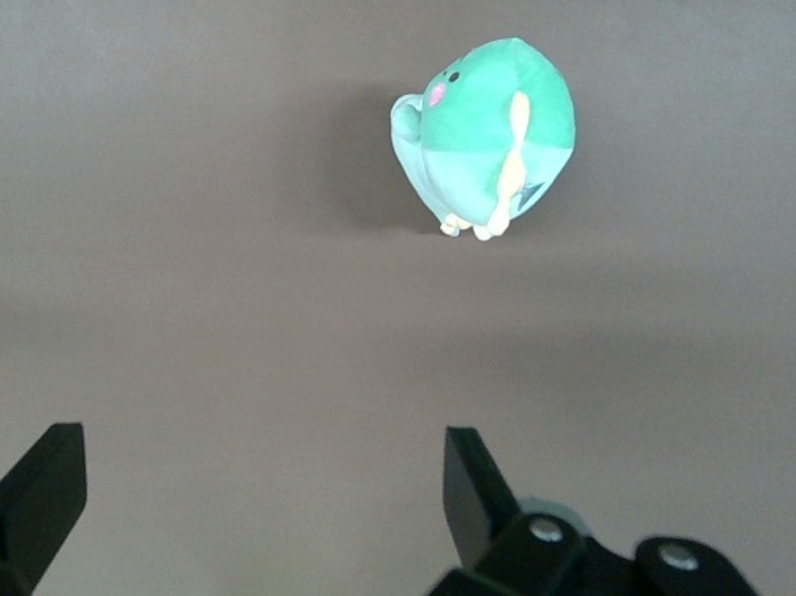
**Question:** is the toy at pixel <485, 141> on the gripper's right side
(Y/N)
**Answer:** Y

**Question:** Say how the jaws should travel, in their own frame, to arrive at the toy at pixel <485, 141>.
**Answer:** right: 4.9in, up: 3.2in and forward: 9.5in

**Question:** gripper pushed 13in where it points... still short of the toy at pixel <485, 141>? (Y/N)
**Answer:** N

